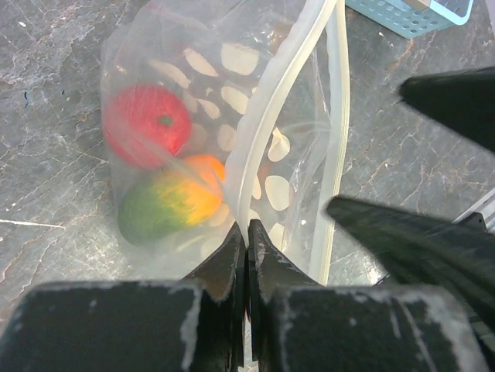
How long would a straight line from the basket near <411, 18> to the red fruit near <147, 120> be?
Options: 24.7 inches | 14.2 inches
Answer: 14.2 inches
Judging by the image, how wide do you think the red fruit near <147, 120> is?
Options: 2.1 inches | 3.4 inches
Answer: 3.4 inches
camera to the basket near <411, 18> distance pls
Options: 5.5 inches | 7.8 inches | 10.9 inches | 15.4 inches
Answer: 15.4 inches
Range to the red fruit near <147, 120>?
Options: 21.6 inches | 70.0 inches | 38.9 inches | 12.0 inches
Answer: 12.0 inches
